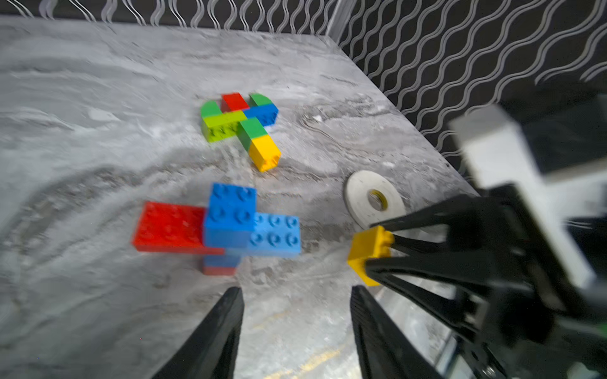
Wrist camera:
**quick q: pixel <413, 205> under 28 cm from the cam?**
no

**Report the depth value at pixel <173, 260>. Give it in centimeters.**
23.3 cm

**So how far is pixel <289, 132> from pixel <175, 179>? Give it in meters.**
0.209 m

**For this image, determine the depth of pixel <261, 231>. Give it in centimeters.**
18.5 cm

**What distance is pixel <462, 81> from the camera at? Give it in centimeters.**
51.9 cm

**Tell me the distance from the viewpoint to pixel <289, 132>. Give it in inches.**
16.0 in

